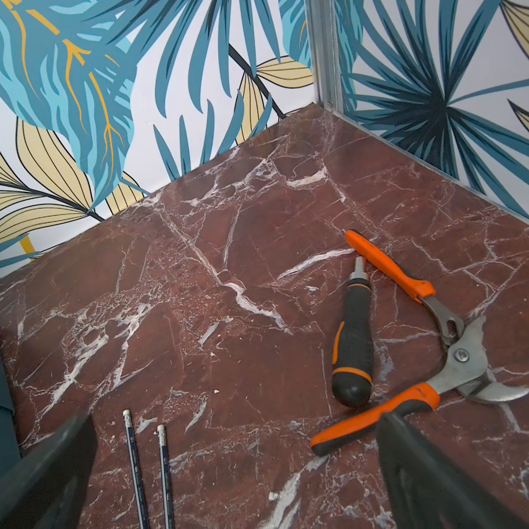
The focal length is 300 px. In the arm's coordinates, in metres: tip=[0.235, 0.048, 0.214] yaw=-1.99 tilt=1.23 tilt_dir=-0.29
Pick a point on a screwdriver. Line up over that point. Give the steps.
Screwdriver: at (352, 348)
Going straight down, the gripper lands at: (321, 506)
Error right in the picture ≈ 0.051 m
Error up in the picture ≈ 0.101 m
Picture right, in the arm's axes = (cos(yaw), sin(yaw)) = (cos(-1.99), sin(-1.99)) = (-0.407, -0.913)
Picture up, in the arm's axes = (-sin(yaw), cos(yaw)) = (0.913, -0.407)
Move = error right × picture right + error up × picture up = 0.051 × (-0.407, -0.913) + 0.101 × (0.913, -0.407) = (0.071, -0.088) m
Target = tip + move = (0.235, 0.048) + (0.071, -0.088) = (0.306, -0.040) m
Length of the move = √(0.071² + (-0.088)²) = 0.113 m
Lined up before the move (within 0.02 m)? 0.113 ≥ 0.02, so no
